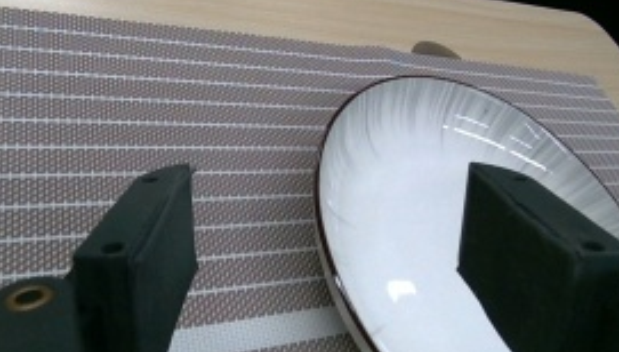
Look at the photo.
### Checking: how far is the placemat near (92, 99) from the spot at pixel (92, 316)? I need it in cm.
Approximately 16.0 cm.

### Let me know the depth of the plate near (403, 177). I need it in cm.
Maybe 24.7 cm.

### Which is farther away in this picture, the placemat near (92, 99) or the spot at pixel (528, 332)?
Looks like the placemat near (92, 99).

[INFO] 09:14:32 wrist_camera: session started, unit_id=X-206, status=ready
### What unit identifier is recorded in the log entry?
The recorded unit identifier is X-206.

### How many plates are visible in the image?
One plate.

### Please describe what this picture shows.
A white dish with a dark brown rim rests on a striped woven mat on a light wooden surface, with two dark gripper fingers in the foreground.

